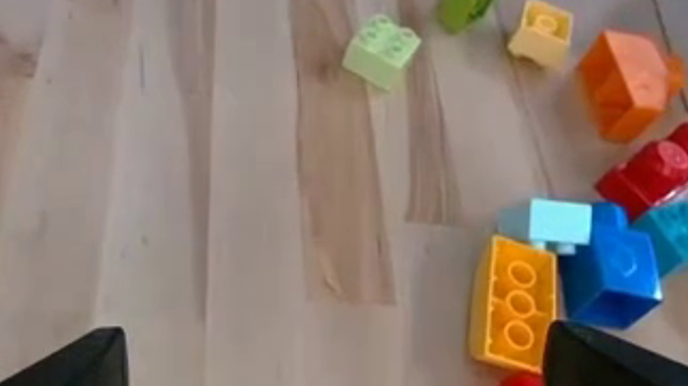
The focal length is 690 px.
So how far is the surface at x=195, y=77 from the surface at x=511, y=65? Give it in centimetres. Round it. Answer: 20 cm
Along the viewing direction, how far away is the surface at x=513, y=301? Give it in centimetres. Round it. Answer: 32 cm
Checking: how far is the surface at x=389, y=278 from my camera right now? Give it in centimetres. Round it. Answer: 33 cm
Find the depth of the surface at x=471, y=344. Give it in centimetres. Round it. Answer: 31 cm
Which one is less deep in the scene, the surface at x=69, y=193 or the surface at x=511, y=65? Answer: The surface at x=69, y=193
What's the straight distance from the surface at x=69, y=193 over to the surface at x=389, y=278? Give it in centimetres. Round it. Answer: 15 cm
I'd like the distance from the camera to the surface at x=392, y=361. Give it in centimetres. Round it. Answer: 30 cm
